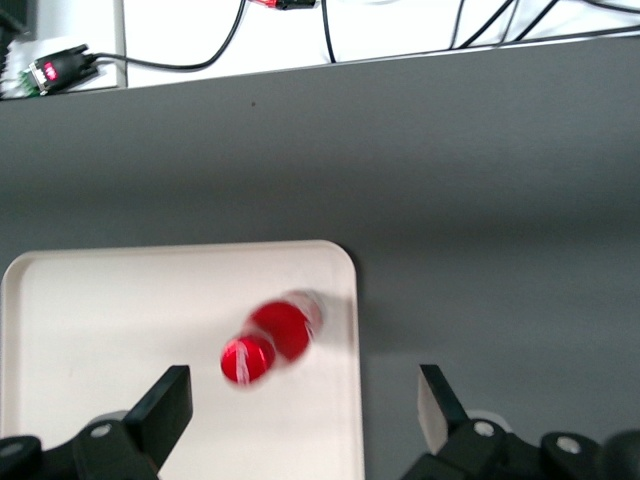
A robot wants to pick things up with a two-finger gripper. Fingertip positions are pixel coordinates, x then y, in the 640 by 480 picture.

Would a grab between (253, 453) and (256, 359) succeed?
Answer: No

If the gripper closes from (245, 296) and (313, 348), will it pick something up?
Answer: No

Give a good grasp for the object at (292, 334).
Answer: [[240, 311], [293, 372]]

